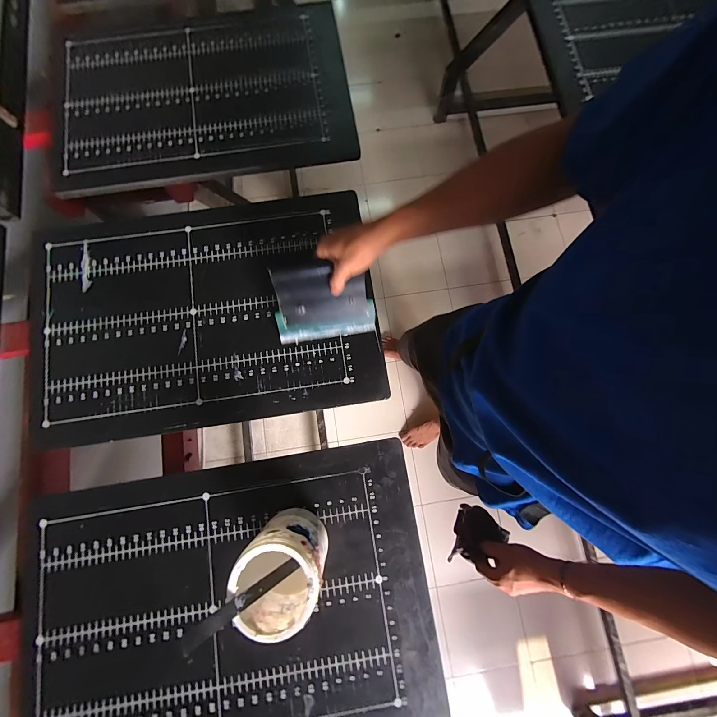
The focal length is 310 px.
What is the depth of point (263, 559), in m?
0.36
